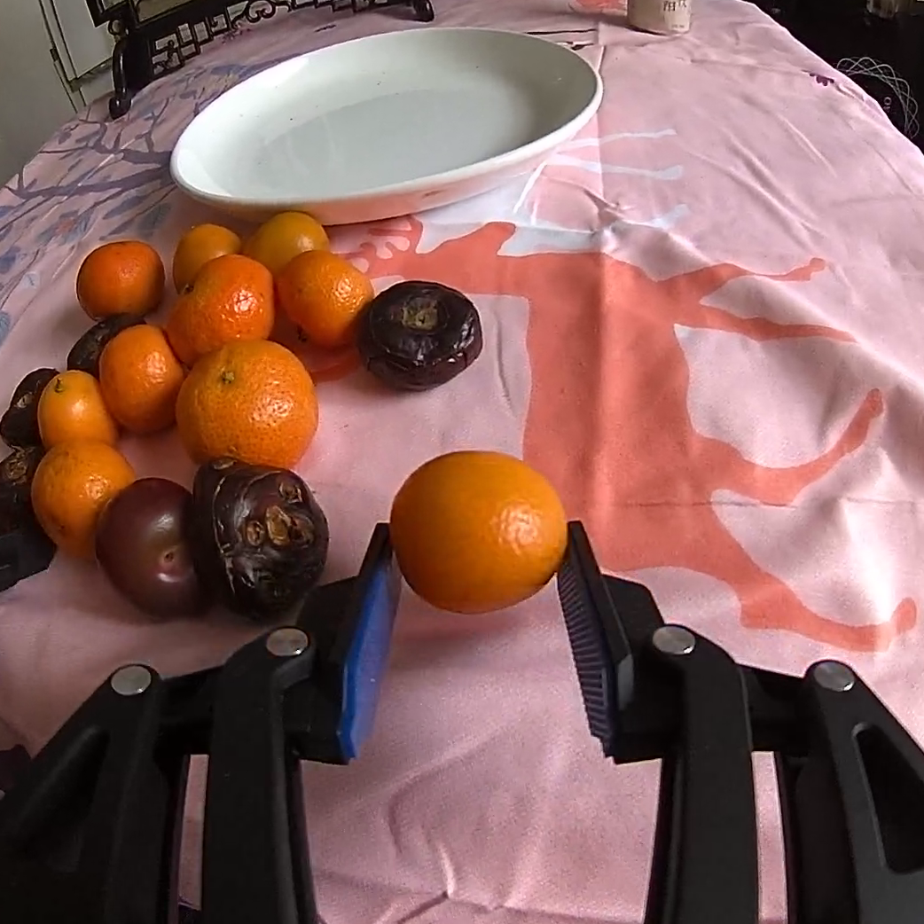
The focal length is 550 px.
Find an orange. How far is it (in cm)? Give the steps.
Pixel: (478, 520)
Endpoints: (391, 532), (566, 532)
Size in pixels = 566 - 391 = 175 px
Physical size ~ 3.4 cm
Distance from the camera = focal length * physical size / size in pixels = 550 * 3.4 / 175 = 10.7 cm
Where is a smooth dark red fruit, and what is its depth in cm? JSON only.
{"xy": [143, 552], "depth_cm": 11.9}
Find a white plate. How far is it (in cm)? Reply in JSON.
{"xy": [409, 120], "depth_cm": 30.3}
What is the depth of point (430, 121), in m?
0.300
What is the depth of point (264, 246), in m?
0.198
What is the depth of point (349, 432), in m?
0.177
